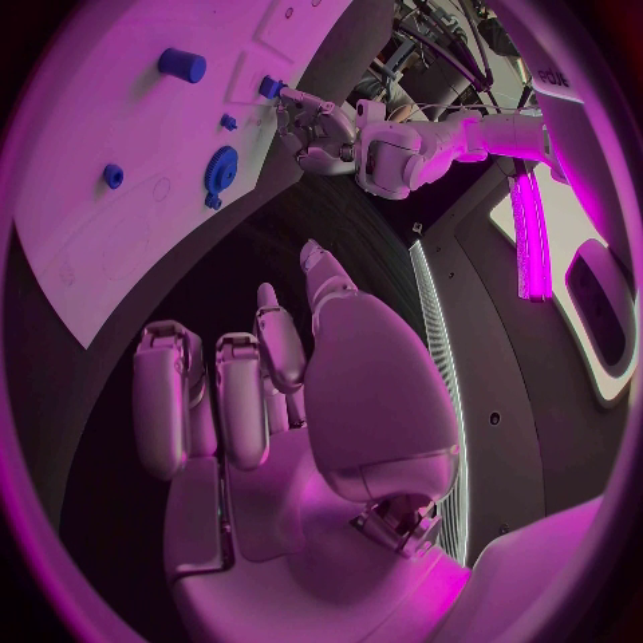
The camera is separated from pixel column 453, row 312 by 58.7 inches.
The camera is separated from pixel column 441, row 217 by 87.5 inches.
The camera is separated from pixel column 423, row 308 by 74.2 inches.
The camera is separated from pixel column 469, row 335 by 49.0 inches.
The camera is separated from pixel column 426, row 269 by 83.0 inches.
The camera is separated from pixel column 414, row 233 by 100.9 inches.
